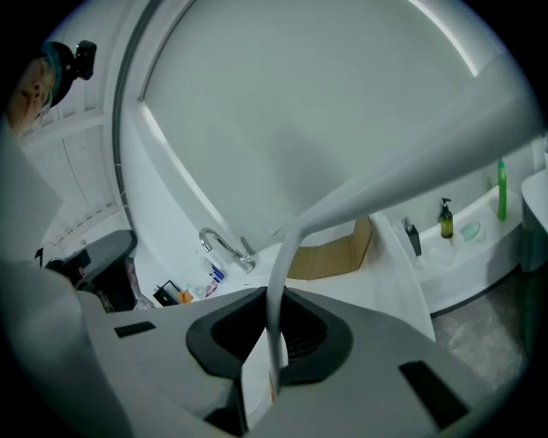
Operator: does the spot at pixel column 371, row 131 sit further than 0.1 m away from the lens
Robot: yes
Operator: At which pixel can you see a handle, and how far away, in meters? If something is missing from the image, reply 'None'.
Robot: column 276, row 291, 0.085 m
